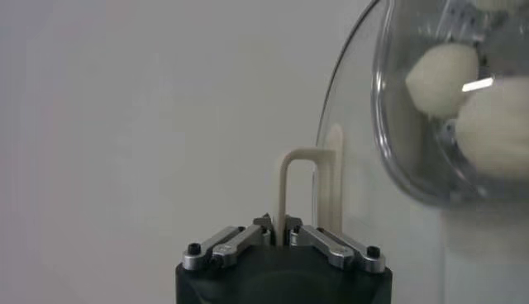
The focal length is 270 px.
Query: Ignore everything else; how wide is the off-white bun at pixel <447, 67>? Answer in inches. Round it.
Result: 2 in
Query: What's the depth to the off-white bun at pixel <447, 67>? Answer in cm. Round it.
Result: 28 cm
